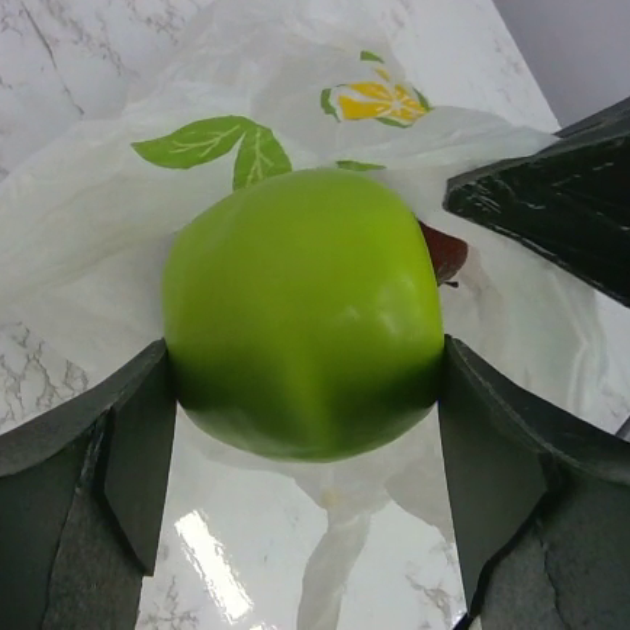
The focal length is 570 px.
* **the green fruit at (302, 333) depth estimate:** 5 inches
